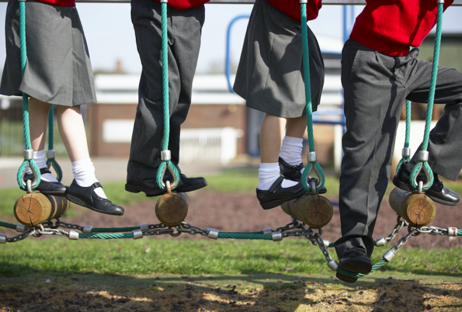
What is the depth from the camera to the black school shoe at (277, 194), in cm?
482.4
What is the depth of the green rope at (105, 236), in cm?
485.2
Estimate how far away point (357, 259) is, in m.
4.281
